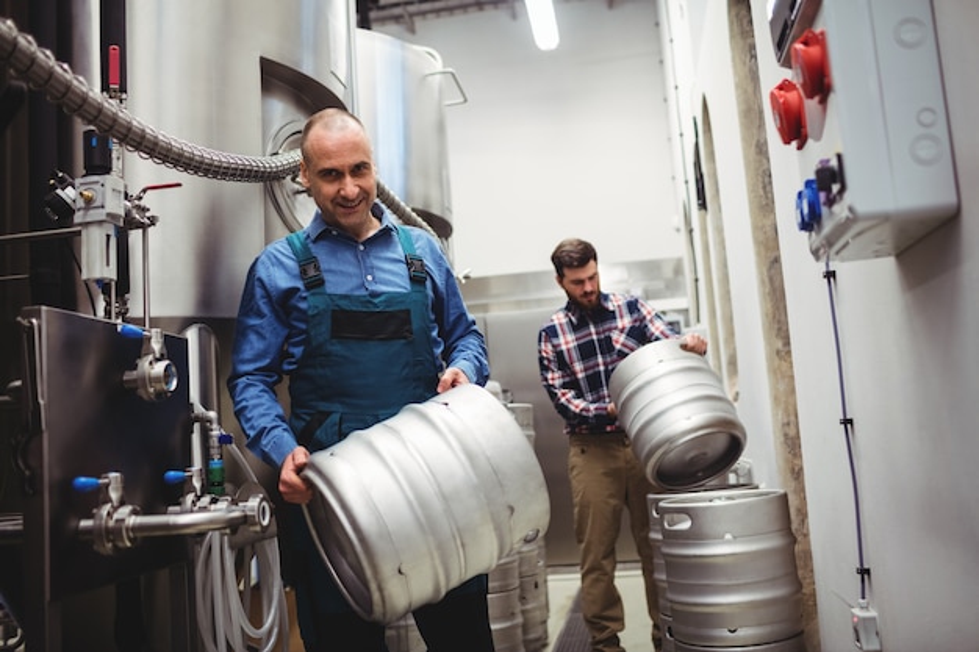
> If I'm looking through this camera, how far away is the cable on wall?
about 2.75 meters
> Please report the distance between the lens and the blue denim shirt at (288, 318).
about 2.64 meters
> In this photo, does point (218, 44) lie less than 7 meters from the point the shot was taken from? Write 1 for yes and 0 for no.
1
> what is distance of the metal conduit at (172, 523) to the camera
about 2.14 meters
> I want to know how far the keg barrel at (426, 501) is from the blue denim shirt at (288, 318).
about 0.60 meters
